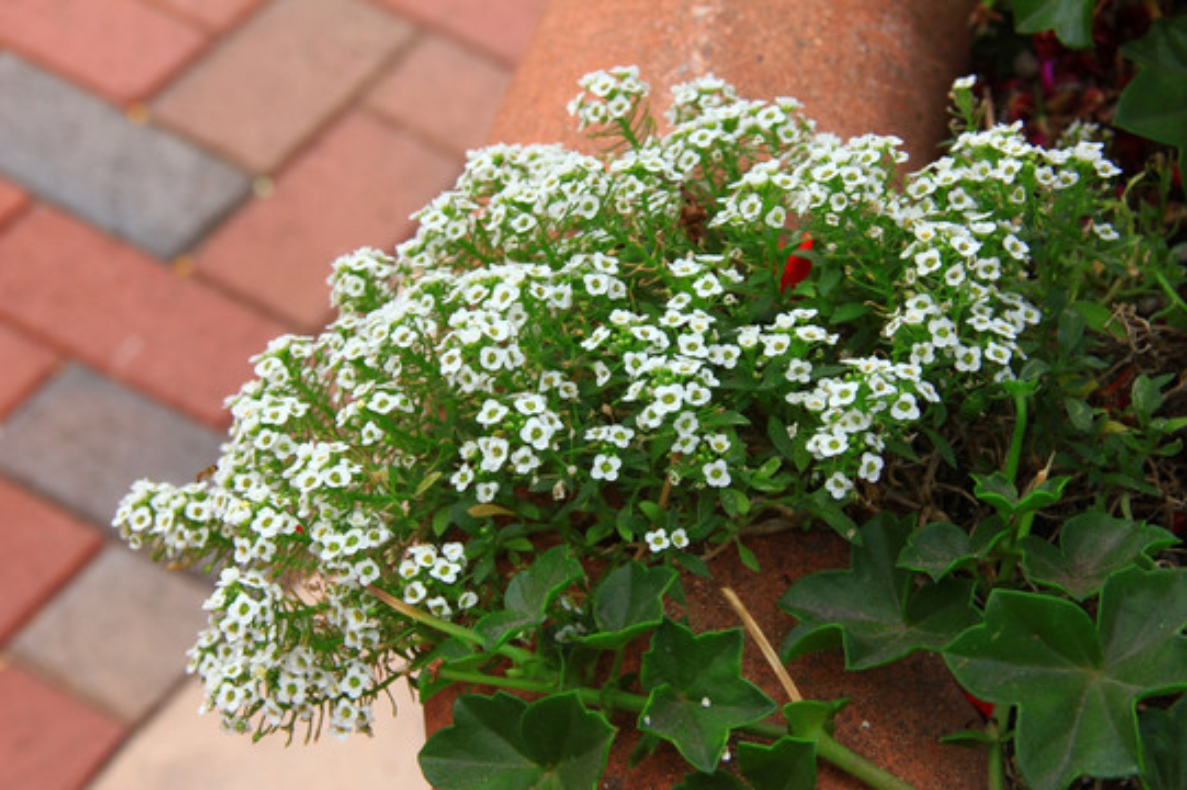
> Width of the green stem at (450, 628) please. Give it in millimeters.
4 millimetres
> Estimate depth: the ivy leaf at (876, 604). Give it in millimeters.
710 millimetres
> Give an estimate of the distance between the red brick at (325, 216) and the white flower cluster at (597, 367). Give it in millimeters.
688 millimetres
> If you stretched a string from the green stem at (450, 628) straight to the dried twig at (762, 646), how long would it be? Give it in millimeters.
106 millimetres
> How long is it, the dried twig at (762, 646)? Give it in millimeters.
45 millimetres
> If you stretched a string from the gray paving stone at (117, 633) straight to the ivy leaf at (876, 604), how long would it be? Give it in millimeters.
610 millimetres
